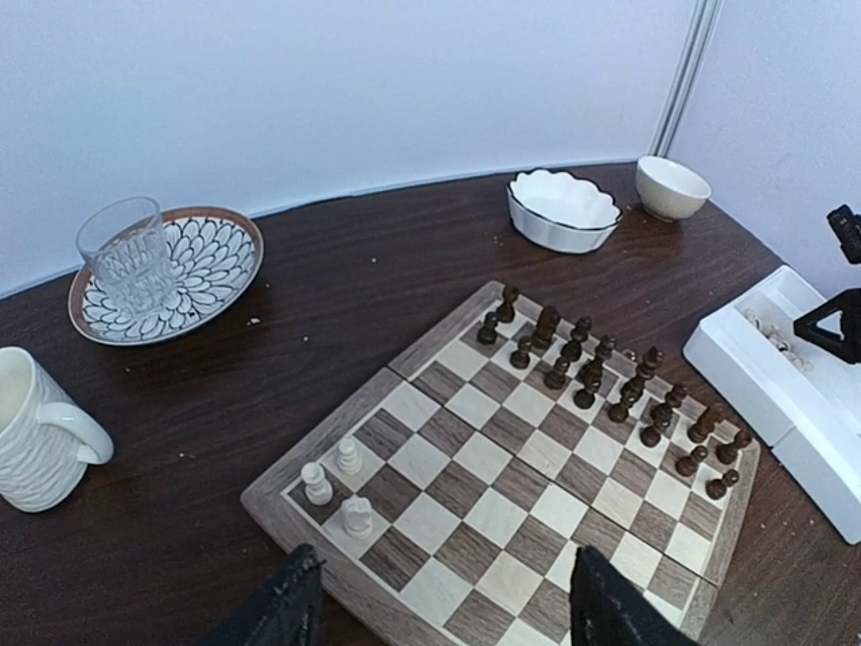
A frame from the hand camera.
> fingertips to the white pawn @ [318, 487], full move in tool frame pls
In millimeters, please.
76 to the left, 98 down, 128 forward
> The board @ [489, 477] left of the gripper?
no
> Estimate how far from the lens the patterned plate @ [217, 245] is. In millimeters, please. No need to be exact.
437
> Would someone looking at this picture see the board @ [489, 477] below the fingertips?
no
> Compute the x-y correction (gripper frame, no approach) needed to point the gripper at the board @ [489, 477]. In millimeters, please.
27 to the right, 112 down
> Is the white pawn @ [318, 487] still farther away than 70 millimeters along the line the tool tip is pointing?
yes
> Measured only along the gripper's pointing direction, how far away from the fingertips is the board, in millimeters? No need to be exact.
157
